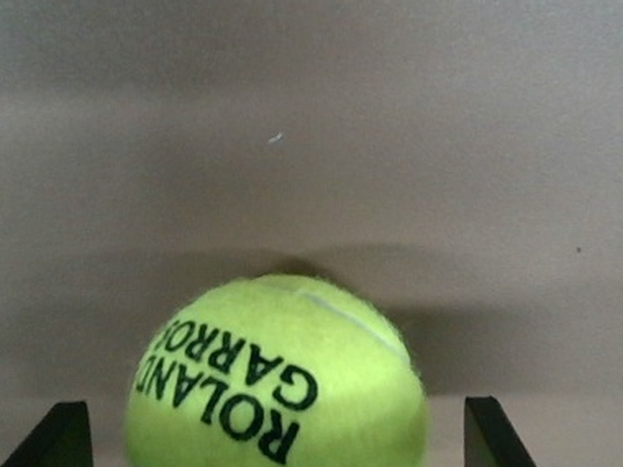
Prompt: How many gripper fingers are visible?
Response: Two

Prompt: What's the spacing between the jaw tips and the ball at (x=277, y=443)? (in cm) Tell me briefly.
Response: 5.1 cm in a straight line.

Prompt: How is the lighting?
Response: The lighting is fairly dim, with soft shadows on the surface.

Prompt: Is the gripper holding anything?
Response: No, its fingers are open on either side of a tennis ball without visibly touching it.

